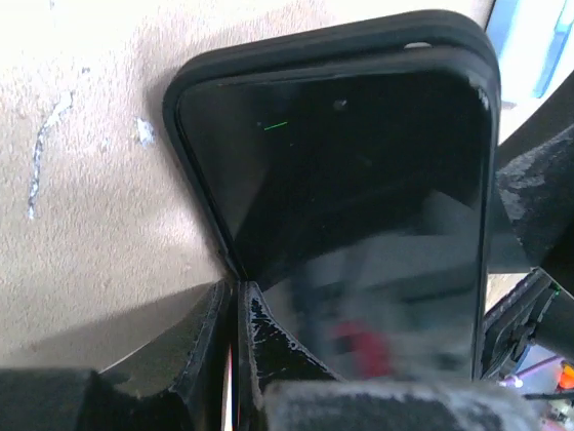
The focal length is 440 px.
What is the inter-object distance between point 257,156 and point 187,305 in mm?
60

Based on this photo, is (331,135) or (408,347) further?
(408,347)

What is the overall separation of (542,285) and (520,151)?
356 millimetres

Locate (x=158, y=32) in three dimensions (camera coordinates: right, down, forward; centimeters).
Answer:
(-3.1, -4.4, 10.4)

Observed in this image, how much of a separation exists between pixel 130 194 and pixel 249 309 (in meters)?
0.043

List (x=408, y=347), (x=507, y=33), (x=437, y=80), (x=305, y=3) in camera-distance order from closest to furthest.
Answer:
(x=437, y=80), (x=305, y=3), (x=408, y=347), (x=507, y=33)

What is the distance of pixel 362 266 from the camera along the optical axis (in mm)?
132

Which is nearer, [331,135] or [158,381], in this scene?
[158,381]

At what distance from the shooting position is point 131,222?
0.385 feet

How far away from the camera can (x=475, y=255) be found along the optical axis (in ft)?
0.409

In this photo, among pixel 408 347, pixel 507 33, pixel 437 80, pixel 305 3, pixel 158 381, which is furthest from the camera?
pixel 507 33

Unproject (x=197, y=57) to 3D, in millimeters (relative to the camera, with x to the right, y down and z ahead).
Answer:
(-22, -38, 106)

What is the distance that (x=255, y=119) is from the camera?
0.104 metres

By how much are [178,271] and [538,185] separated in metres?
0.118

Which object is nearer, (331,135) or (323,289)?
(331,135)

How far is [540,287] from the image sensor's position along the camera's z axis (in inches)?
17.18

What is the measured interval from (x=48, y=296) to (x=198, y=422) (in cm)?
5.7

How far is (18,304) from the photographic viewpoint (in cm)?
10.4

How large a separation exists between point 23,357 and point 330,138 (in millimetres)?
96

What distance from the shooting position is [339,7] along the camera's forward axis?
0.142 meters

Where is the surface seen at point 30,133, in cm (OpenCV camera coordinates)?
(-5.6, -1.8, 9.2)

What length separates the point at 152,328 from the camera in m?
0.136

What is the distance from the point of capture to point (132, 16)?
9.9 cm
